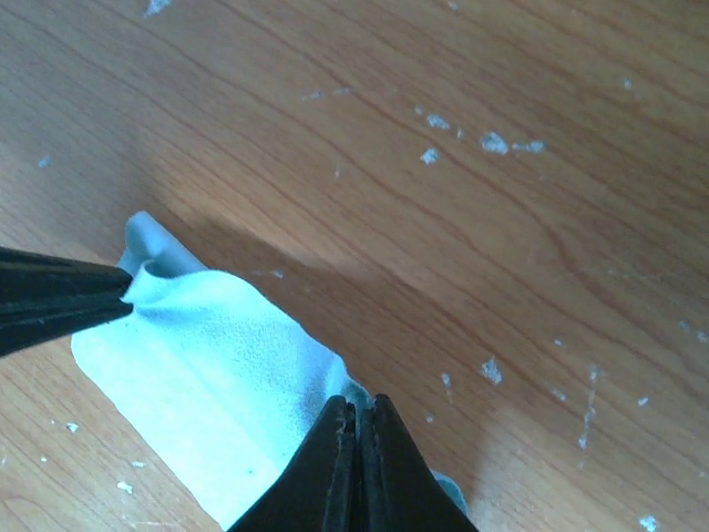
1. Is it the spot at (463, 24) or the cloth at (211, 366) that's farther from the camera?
Of the spot at (463, 24) and the cloth at (211, 366), the one with the larger depth is the cloth at (211, 366).
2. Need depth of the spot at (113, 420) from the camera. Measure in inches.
Measured from the camera, the spot at (113, 420) is 6 inches away.
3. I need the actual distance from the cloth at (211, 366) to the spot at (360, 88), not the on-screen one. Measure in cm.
The real-world distance between the cloth at (211, 366) and the spot at (360, 88) is approximately 9 centimeters.
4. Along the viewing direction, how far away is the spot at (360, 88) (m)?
Along the camera's viewing axis, the spot at (360, 88) is 0.12 meters out.
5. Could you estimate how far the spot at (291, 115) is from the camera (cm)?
In camera coordinates, the spot at (291, 115) has a depth of 13 centimeters.
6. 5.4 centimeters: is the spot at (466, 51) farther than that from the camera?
Yep.
